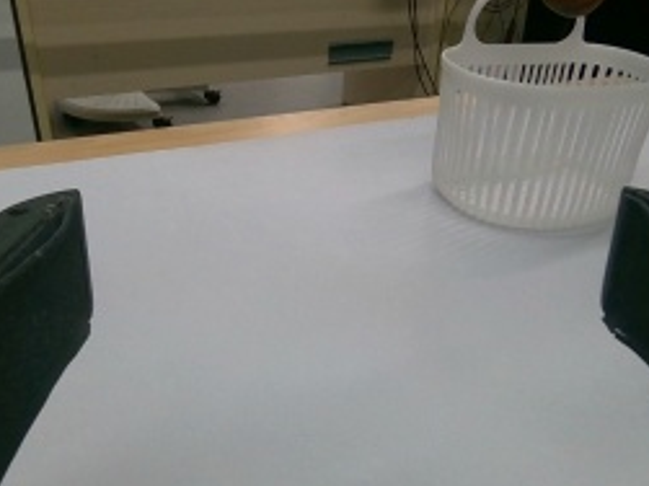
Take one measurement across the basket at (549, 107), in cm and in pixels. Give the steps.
True size ≈ 12.3 cm
Edge pixels: (442, 68), (639, 147)
Apparent size = √((639 − 442)² + (147 − 68)²) = 212 px
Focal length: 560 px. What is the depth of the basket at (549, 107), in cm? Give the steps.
Distance = focal length × true size ÷ apparent size = 560 × 12.3 ÷ 212 = 32.5 cm
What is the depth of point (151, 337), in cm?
25.6
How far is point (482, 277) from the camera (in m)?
0.301
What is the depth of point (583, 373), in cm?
24.1
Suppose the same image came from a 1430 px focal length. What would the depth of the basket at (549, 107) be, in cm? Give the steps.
Distance = focal length × true size ÷ apparent size = 1430 × 12.3 ÷ 212 = 83.0 cm
